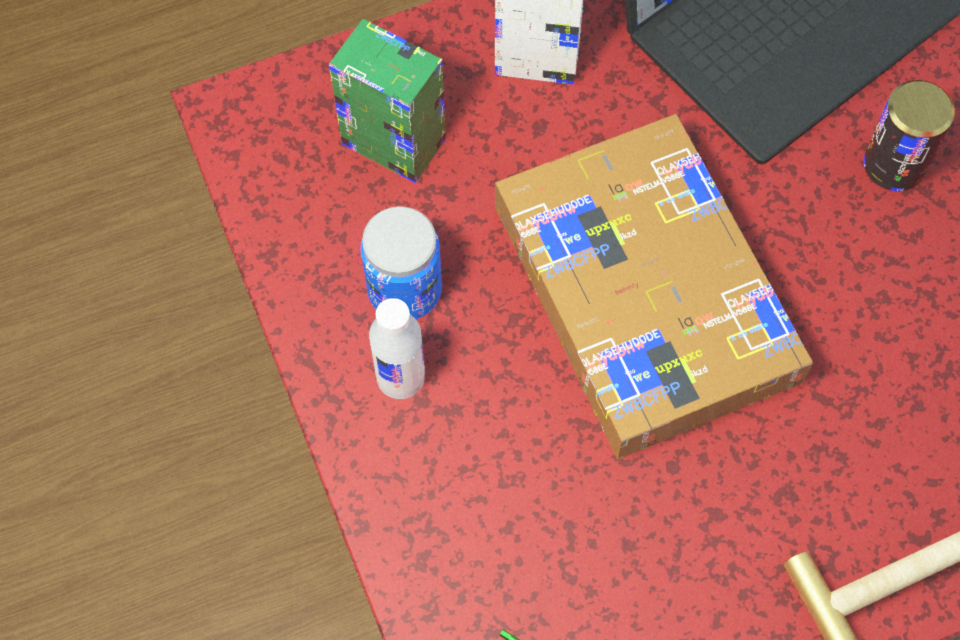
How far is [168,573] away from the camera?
97.95 inches

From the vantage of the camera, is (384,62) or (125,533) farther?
(125,533)

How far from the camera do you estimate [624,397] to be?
1.554m

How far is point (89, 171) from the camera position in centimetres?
276.8

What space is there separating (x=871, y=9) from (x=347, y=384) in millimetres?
715

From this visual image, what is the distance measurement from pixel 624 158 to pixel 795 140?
20.3 centimetres

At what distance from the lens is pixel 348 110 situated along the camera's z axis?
5.412 feet

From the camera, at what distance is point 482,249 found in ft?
5.513

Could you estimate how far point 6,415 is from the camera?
2.592 metres

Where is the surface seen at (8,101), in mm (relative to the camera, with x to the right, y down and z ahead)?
(-824, -382, 2824)

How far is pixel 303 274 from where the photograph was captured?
1.670m

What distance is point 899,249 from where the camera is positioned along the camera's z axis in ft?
5.508

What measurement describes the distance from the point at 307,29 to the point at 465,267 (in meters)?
1.327

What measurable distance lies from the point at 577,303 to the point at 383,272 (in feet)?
0.643

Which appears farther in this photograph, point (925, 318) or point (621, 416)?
point (925, 318)

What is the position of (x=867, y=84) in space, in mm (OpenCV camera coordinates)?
(420, -255, 1752)

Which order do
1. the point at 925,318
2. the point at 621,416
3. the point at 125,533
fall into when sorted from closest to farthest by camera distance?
1. the point at 621,416
2. the point at 925,318
3. the point at 125,533
